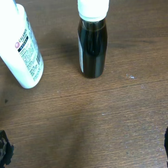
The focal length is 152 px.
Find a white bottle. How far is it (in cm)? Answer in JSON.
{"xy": [18, 46], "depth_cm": 15.7}
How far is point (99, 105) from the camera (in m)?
0.20
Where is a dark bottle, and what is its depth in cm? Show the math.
Location: (92, 44)
Opposite edges: (78, 39), (107, 39)
Span in pixels = 107 − 78 = 29 px
Real span ≈ 3.3 cm
Depth = focal length × real span ÷ span in pixels = 152 × 3.3 ÷ 29 = 17.3 cm
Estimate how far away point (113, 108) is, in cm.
20.1
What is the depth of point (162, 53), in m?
0.24
